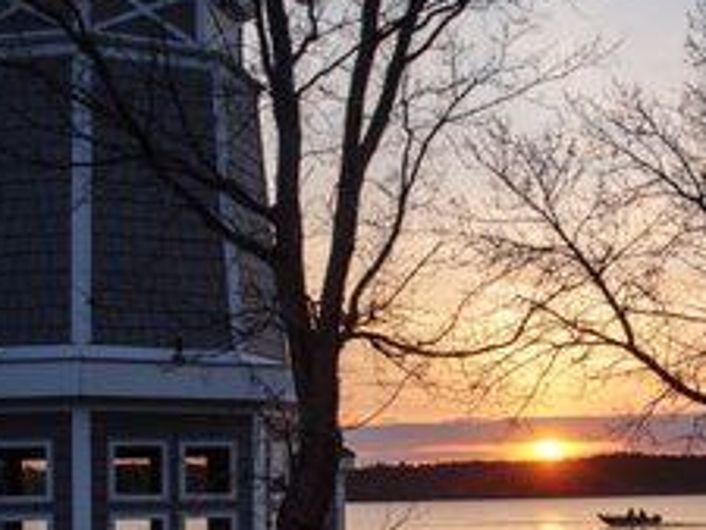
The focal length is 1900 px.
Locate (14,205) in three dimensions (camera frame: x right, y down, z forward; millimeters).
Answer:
(-4610, -819, 26762)

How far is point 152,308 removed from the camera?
26327 mm

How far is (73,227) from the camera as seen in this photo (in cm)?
2648

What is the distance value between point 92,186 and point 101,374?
2.81 metres

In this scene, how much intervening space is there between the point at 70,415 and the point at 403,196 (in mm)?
9071

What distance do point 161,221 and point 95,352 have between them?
2178 mm

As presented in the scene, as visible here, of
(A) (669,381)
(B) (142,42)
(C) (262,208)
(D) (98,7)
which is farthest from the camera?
(A) (669,381)

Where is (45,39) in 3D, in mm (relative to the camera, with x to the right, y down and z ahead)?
(-4284, -3173, 27345)

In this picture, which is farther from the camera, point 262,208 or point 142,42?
point 142,42

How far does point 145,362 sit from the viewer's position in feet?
84.0

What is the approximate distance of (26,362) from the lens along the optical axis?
83.3 ft

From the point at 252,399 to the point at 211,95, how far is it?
4.58 metres

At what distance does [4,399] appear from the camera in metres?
25.4

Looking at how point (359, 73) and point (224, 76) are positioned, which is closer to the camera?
point (359, 73)

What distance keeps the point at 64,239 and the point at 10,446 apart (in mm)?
2918

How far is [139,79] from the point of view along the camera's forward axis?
27260mm

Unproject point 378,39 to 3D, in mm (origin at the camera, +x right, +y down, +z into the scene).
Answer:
(235, -2095, 17707)

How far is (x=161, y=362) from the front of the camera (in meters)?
25.7

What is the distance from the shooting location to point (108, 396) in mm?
25202

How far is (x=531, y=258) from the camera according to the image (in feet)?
115

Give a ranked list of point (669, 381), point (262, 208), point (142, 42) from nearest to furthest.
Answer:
point (262, 208)
point (142, 42)
point (669, 381)

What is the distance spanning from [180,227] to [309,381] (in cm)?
1009

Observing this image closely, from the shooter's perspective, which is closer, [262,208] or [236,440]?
[262,208]
